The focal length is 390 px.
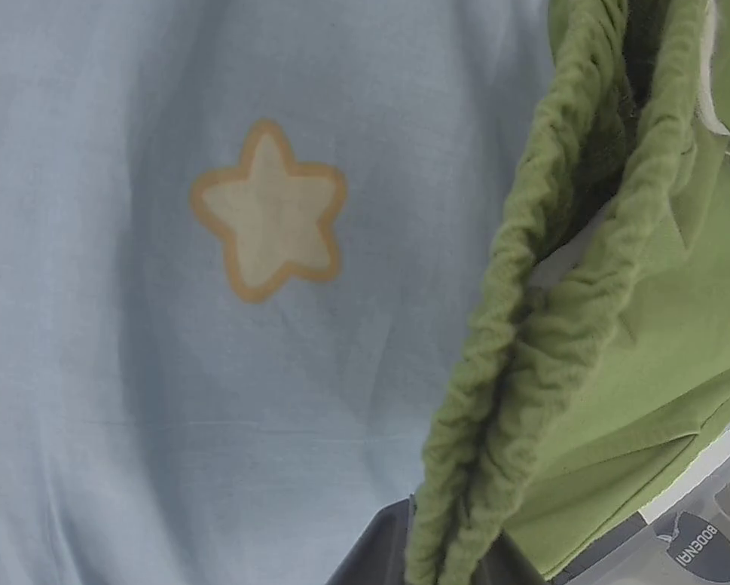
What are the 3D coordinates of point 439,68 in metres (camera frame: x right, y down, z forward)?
(0.019, -0.064, 0.102)

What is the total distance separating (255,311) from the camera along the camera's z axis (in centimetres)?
9.0

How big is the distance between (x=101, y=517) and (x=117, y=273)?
5.6cm

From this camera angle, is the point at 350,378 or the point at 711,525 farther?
the point at 711,525

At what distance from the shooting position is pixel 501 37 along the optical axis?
10.9 cm

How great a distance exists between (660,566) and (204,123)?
32.2 centimetres

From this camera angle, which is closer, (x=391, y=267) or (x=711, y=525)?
(x=391, y=267)

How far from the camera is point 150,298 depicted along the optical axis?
7.9 centimetres

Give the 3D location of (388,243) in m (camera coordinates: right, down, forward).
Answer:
(0.006, -0.013, 0.102)

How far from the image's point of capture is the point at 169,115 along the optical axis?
0.077 m

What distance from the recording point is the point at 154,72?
73 millimetres

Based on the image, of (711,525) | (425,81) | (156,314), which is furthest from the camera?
(711,525)

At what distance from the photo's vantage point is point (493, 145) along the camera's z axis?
114 mm

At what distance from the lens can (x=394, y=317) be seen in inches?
4.16

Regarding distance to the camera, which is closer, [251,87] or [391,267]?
[251,87]

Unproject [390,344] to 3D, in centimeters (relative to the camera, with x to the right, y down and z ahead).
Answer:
(0.7, 1.4, 10.6)

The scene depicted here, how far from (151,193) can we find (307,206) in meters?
0.035

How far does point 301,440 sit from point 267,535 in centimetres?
2.9

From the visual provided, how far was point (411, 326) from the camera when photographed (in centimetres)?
10.9

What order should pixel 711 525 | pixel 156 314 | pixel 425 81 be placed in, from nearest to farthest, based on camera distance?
pixel 156 314, pixel 425 81, pixel 711 525

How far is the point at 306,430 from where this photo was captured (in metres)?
0.098

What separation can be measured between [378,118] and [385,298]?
4.7cm

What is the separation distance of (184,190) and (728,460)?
566mm
